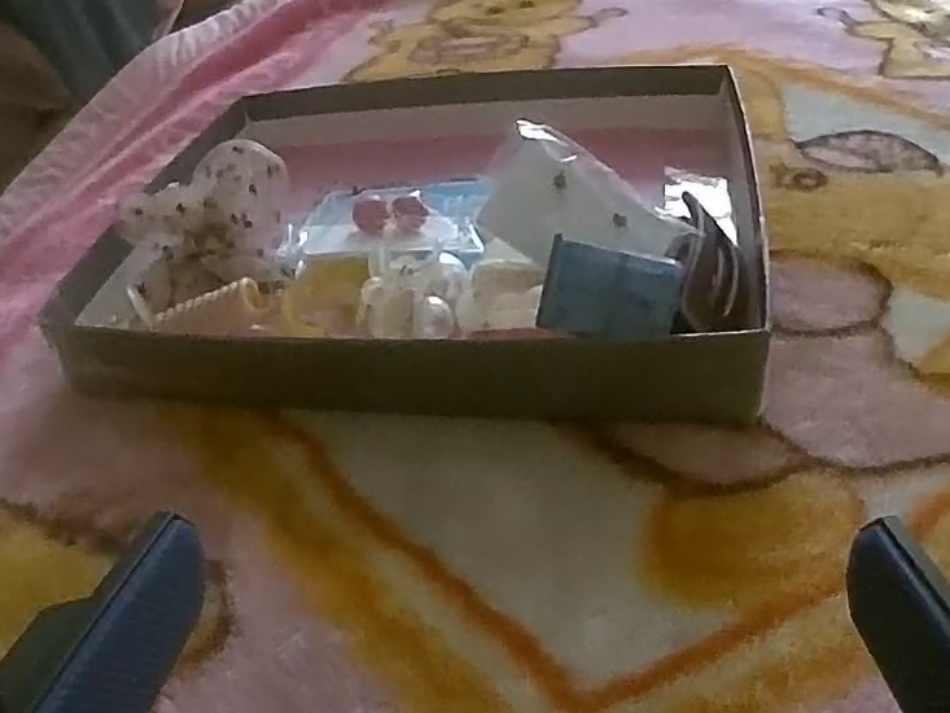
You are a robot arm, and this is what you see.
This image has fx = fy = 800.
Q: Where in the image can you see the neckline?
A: No neckline visible
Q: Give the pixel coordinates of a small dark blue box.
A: 612,284
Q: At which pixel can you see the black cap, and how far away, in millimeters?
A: Black cap not found
